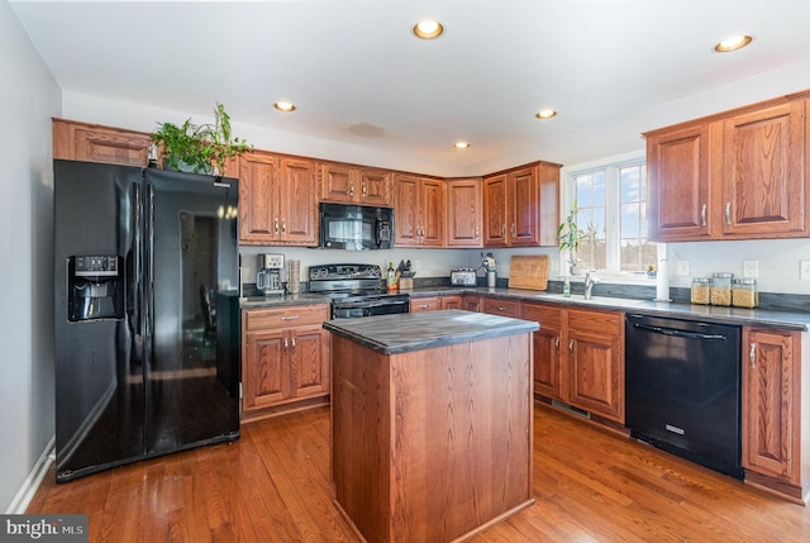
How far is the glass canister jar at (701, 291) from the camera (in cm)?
272.7
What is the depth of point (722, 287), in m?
2.63
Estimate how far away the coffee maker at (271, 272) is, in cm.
350.0
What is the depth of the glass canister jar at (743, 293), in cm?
254.1
